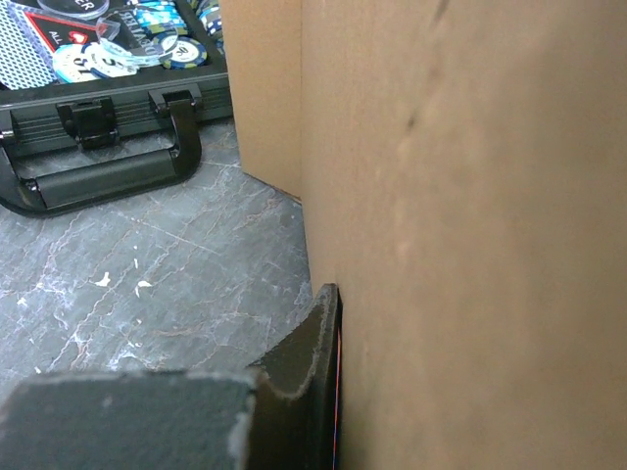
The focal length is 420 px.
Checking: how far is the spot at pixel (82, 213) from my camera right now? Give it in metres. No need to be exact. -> 0.32 metres
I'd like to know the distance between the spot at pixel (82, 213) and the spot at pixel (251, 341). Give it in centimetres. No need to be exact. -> 15 centimetres
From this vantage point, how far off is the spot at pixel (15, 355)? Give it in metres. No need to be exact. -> 0.26 metres
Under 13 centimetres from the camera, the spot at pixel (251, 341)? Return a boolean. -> false
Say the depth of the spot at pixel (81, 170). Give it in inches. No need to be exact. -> 12 inches
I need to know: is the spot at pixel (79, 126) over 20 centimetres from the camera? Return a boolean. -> true
